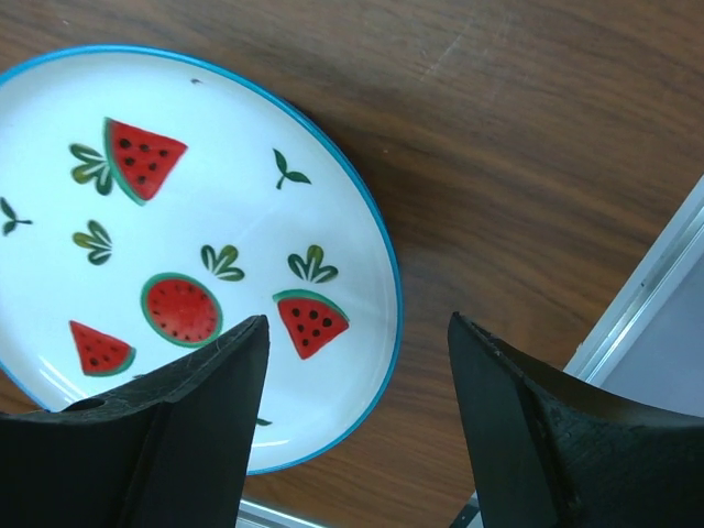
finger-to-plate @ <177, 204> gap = 10 cm
